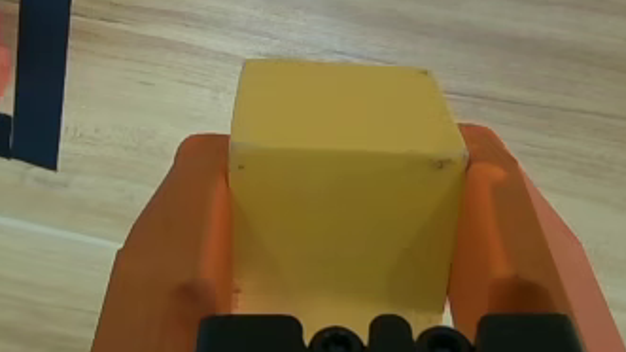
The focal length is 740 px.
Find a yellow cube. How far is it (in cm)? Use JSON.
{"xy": [347, 152], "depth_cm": 12.4}
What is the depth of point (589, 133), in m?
0.278
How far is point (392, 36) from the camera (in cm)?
27.1
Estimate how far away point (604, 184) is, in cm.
28.5
